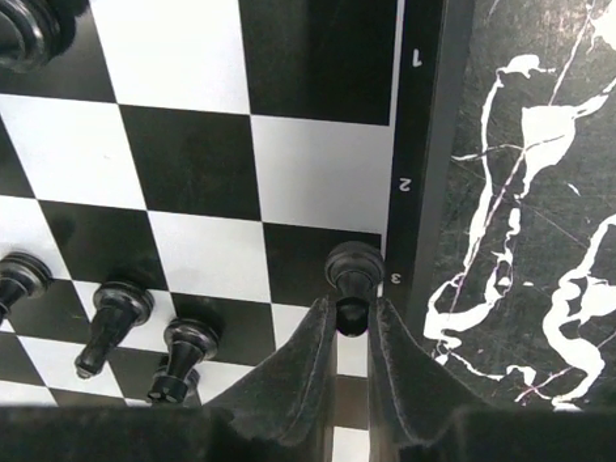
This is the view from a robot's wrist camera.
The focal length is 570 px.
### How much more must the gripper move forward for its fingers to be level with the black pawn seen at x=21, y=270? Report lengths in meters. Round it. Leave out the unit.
0.02

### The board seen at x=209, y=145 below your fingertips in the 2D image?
no

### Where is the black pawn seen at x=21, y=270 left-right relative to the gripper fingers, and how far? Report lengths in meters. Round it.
left: 0.10

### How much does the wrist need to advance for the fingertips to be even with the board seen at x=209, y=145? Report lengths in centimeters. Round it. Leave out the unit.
2

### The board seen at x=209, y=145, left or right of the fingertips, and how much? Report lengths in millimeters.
left: 34

